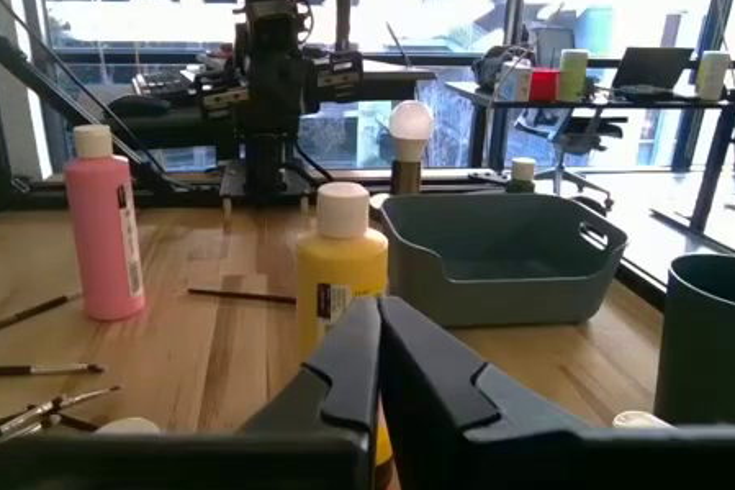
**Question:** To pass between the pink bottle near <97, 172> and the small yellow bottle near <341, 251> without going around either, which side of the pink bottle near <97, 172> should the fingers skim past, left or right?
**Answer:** Right.

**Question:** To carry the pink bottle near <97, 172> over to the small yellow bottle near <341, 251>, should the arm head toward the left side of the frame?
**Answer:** No.

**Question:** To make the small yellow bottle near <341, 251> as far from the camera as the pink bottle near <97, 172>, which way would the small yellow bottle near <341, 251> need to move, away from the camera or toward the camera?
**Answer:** Away from the camera.

